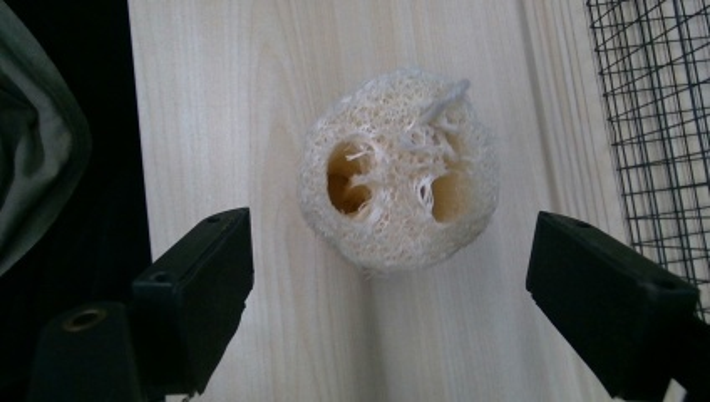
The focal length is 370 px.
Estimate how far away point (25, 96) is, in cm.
26.5
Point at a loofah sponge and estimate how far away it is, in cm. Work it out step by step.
Pixel: (397, 188)
Edges: (303, 215), (489, 134)
Span in the image = sqrt((489 - 303)^2 + (215 - 134)^2) = 203 px
Actual span: about 6.1 cm
Distance from the camera = focal length * actual span / span in the image = 370 * 6.1 / 203 = 11.1 cm
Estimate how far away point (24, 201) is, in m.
0.255
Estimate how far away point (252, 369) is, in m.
0.177
